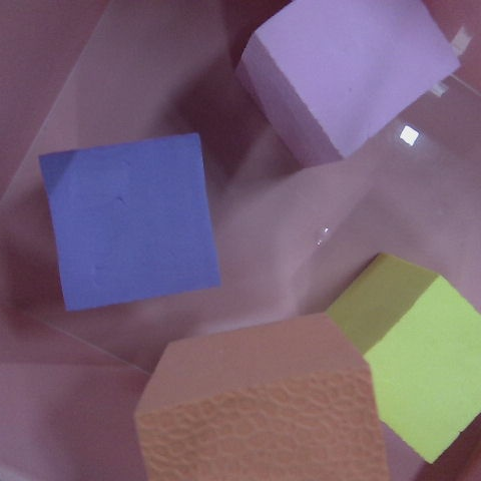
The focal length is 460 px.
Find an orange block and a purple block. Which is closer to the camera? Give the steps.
Orange block: at (271, 401), depth ≈ 11.3 cm
Purple block: at (331, 69), depth ≈ 18.0 cm
Comparison: 11.3 < 18.0
Answer: orange block
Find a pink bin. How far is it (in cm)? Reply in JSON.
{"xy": [32, 385], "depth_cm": 18.6}
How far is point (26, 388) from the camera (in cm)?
18.2
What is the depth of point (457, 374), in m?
0.20
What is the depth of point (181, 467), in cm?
11.5
